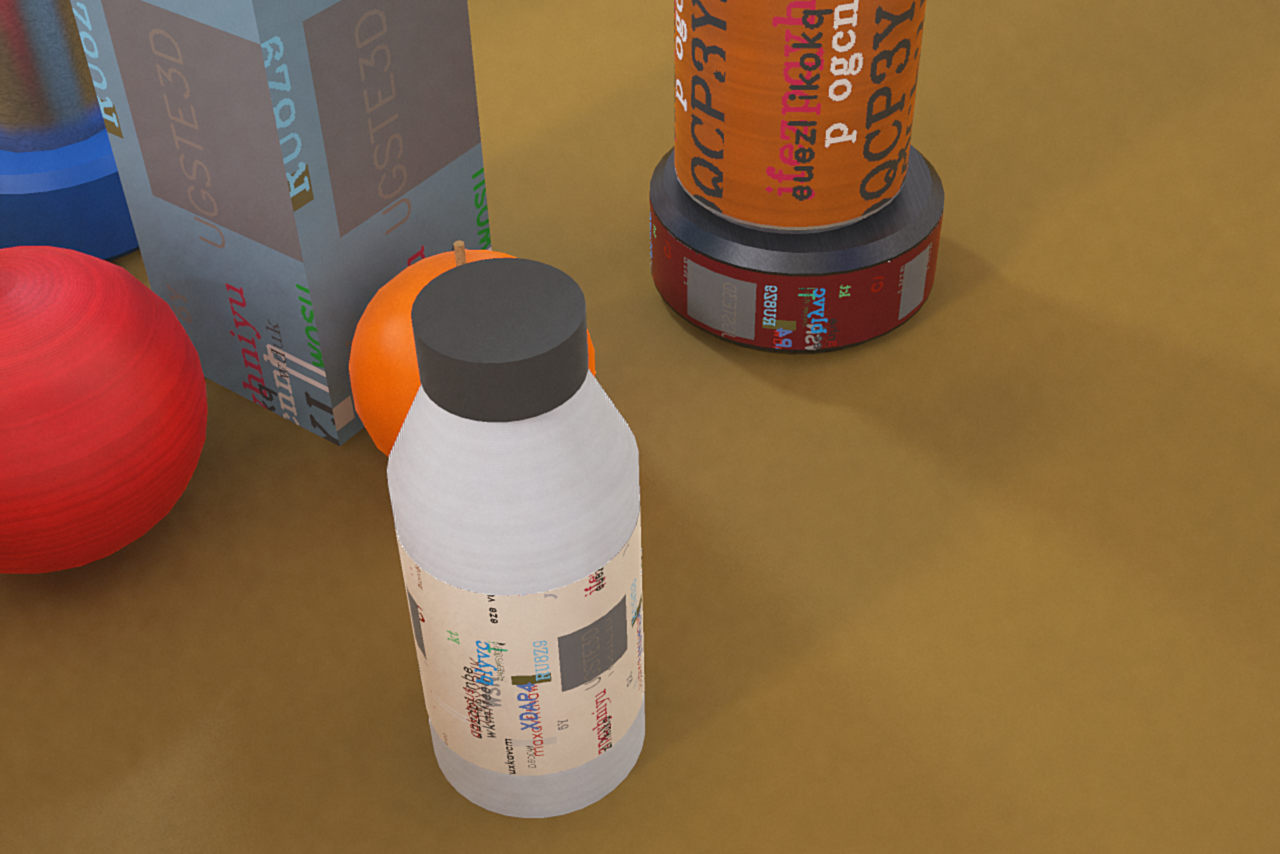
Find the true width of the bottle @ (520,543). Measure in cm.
4.5 centimeters.
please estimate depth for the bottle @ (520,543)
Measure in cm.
27.1 centimeters.
